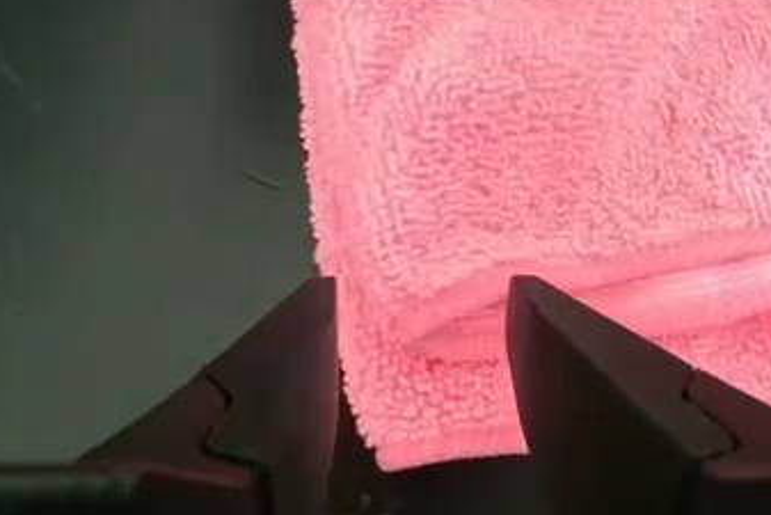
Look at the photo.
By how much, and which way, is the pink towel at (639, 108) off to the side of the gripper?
46 millimeters to the right

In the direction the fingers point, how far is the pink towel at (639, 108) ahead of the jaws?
About 49 millimeters

